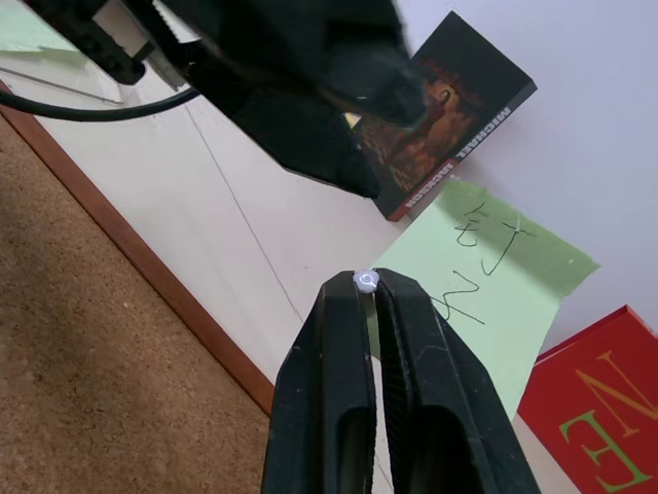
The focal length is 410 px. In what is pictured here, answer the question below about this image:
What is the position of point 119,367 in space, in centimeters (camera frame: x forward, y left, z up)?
(19.3, 9.8, -5.8)

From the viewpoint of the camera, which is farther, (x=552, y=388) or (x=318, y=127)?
(x=552, y=388)

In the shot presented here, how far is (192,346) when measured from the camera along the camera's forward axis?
0.23 m

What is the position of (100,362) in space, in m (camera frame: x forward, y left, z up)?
(0.188, 0.105, -0.055)

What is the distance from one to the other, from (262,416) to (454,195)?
162 millimetres

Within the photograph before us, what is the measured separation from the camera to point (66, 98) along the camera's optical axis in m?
0.33

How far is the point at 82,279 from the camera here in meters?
0.21

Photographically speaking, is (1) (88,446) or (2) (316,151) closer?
(2) (316,151)

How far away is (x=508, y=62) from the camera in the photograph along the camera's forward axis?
0.55m

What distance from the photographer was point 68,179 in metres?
0.25

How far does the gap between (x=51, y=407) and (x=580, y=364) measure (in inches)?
19.61

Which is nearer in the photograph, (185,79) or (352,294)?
(352,294)

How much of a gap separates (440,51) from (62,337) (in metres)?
0.62

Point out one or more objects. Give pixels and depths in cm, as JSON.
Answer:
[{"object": "pale-headed pushpin", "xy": [366, 278], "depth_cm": 9.9}]

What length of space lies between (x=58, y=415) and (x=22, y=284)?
6.7 cm

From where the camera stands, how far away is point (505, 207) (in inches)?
5.63

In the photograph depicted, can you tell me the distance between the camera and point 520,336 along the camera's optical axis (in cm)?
12.4

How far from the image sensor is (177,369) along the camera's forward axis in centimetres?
21.2
